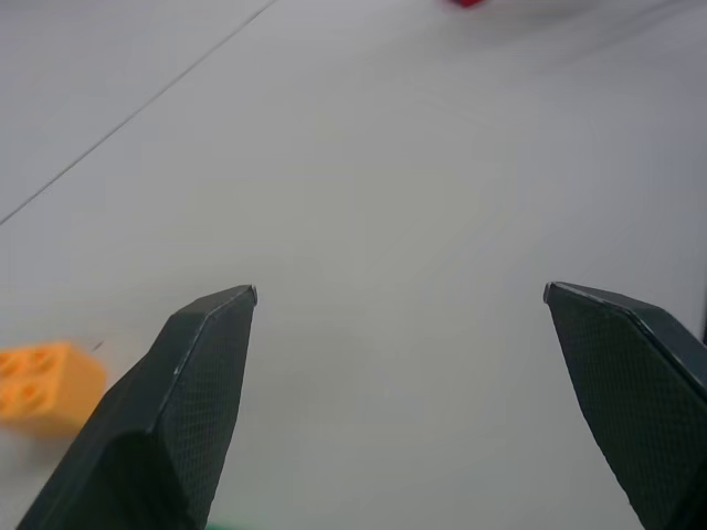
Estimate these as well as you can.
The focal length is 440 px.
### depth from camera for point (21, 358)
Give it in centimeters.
18.5cm from the camera.

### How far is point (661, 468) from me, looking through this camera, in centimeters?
I'd estimate 6.3cm.

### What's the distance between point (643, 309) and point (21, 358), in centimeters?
About 22.5cm, straight-line.

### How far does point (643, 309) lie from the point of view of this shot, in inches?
The depth is 2.9in.

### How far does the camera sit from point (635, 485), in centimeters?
Approximately 6.9cm.

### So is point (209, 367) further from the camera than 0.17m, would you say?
No

